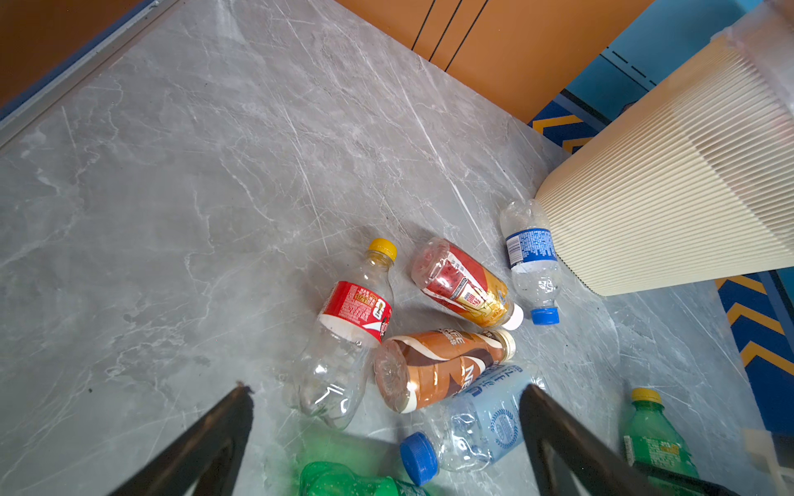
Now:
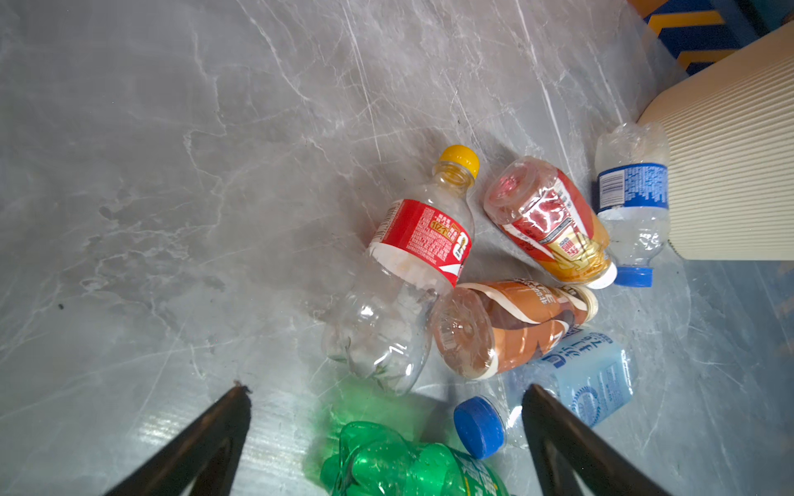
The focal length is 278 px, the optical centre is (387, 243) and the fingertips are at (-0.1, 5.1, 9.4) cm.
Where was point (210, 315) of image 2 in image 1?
[198, 386]
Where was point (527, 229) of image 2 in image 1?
[438, 290]
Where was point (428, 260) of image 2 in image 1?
[354, 321]
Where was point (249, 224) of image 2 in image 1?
[230, 313]
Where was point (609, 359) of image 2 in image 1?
[520, 385]
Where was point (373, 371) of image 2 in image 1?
[315, 410]
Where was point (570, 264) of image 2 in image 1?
[478, 312]
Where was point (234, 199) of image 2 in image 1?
[219, 296]
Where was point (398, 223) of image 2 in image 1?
[334, 298]
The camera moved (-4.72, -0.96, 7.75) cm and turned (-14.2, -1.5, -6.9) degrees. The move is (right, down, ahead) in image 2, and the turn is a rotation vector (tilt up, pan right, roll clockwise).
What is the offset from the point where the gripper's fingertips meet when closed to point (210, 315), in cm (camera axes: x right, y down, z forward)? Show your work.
Match in image 1: (198, 386)
Lens distortion: small, but non-square pixels can throw off triangulation
Depth by eye ≈ 16.6 cm
Right of the camera ≈ -10.5 cm
Down from the camera ≈ 4.0 cm
Offset = (right, down, depth) − fingertips = (-10.5, 4.0, 16.6) − (-0.1, 5.1, 9.4) = (-10.4, -1.1, 7.2) cm
If I closed now, would that point be between the fingertips? no
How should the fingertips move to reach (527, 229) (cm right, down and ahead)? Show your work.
Match in image 1: (438, 290)
Lens distortion: small
Corrected for the turn = (438, 290) rotated by (14.2, 1.5, 6.9) degrees = (443, 227)
Shift in x = 443 − 527 = -84 px
Pixels from centre = 443 − 387 = 56 px
Depth = (focal length × move right − pixels from centre × move ahead) ÷ shift = (278 × (-4.72) − 56 × 7.75) ÷ (-84) = (-1312.16 − 434) ÷ (-84) = -1746.16 ÷ (-84) = 20.8 cm
Right of the camera = (x − centre x) × depth ÷ focal length = (527 − 387) × 20.8 ÷ 278 = 10.5 cm
Down from the camera = (y − centre y) × depth ÷ focal length = (229 − 243) × 20.8 ÷ 278 = -1.0 cm
Offset = (right, down, depth) − fingertips = (10.5, -1.0, 20.8) − (-0.1, 5.1, 9.4) = (10.6, -6.1, 11.4) cm
If I closed now, would that point be between the fingertips? no
